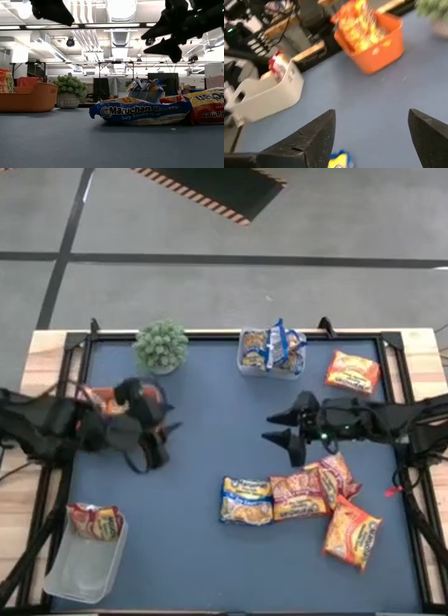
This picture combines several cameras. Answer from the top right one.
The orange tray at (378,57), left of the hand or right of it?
Right.

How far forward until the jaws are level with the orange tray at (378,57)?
Roughly 29.2 centimetres.

